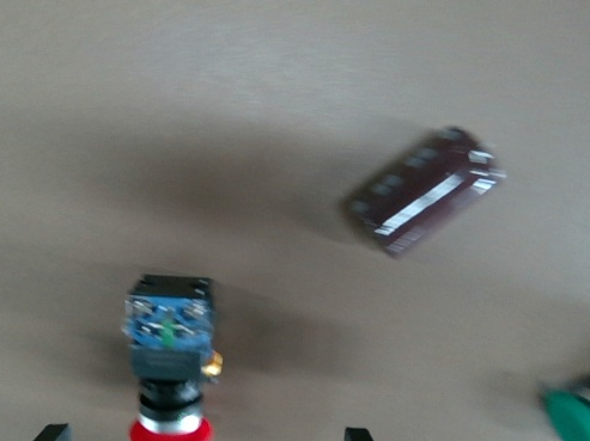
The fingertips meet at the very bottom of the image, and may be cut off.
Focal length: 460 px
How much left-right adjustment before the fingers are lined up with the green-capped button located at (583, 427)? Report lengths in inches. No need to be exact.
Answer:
That's 7 inches right.
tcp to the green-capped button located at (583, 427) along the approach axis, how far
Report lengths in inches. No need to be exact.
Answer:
Looks like 2 inches.
